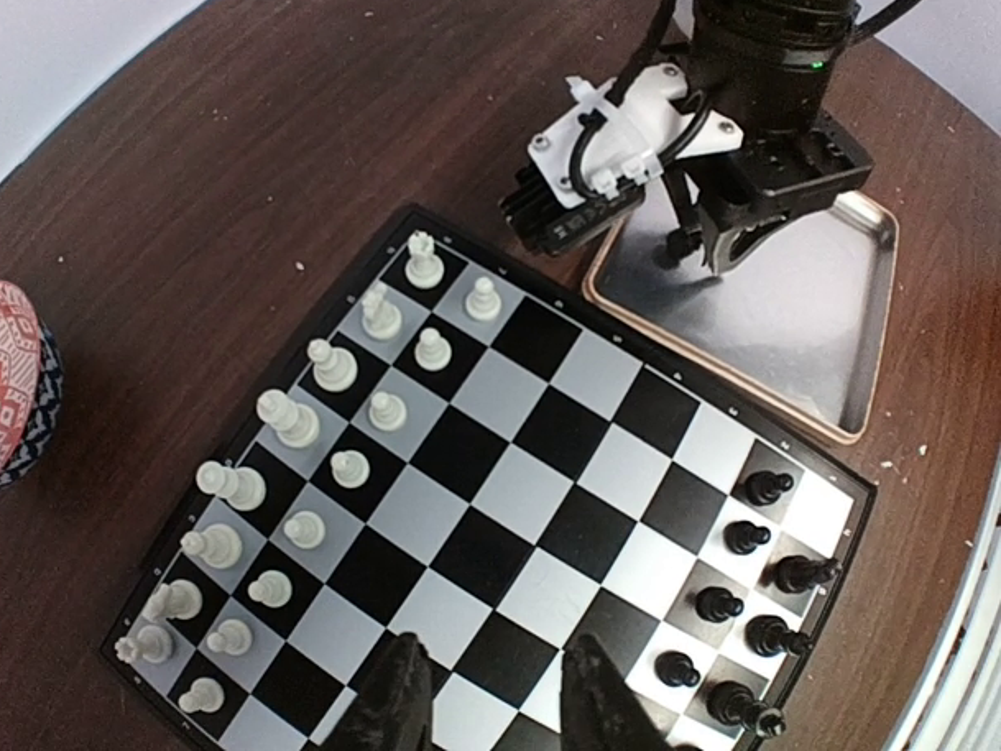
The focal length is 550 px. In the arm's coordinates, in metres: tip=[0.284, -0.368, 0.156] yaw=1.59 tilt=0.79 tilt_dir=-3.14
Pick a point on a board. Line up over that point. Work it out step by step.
Board: at (558, 488)
Going straight down, the gripper lands at: (489, 615)
Error right in the image: about 0.029 m
Error up in the image: about 0.052 m
Image right, in the arm's axes = (cos(yaw), sin(yaw)) = (cos(1.59), sin(1.59)) = (-0.019, 1.000)
Image up, in the arm's axes = (-sin(yaw), cos(yaw)) = (-1.000, -0.019)
Move = error right * image right + error up * image up = 0.029 * (-0.019, 1.000) + 0.052 * (-1.000, -0.019) = (-0.053, 0.028) m
Goal = tip + move = (0.284, -0.368) + (-0.053, 0.028) = (0.231, -0.340) m
Length of the move = sqrt((-0.053)^2 + 0.028^2) = 0.060 m
Lined up to begin with (within 0.02 m)? 0.060 >= 0.02, so no
